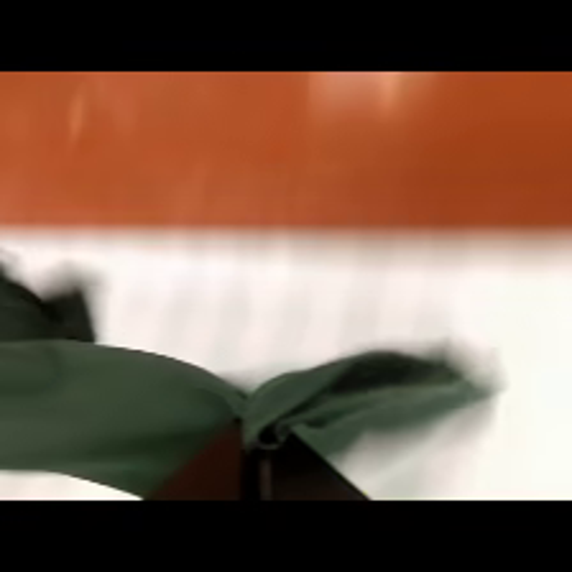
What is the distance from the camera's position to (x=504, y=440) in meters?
0.53

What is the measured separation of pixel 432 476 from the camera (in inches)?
21.06

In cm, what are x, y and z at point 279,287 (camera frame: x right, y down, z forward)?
(3.6, -3.5, 66.5)

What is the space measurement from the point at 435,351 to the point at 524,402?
3.55 inches

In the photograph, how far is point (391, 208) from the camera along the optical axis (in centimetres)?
60.6

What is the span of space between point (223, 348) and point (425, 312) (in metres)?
0.23

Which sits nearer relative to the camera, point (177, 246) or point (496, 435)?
point (496, 435)

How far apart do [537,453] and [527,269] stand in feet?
0.56

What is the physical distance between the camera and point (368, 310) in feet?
2.03

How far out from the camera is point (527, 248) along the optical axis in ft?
1.86

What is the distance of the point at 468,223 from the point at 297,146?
195 millimetres

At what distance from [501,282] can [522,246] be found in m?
0.04

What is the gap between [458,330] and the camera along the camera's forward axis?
0.57 m

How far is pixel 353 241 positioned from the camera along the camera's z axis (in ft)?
2.13

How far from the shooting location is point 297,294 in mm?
653

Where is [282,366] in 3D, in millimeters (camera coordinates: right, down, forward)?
(37, 53, 633)

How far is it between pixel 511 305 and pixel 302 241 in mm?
235

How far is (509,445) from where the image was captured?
52.4 centimetres

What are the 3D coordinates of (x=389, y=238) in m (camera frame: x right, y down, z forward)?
(0.153, -0.086, 0.633)
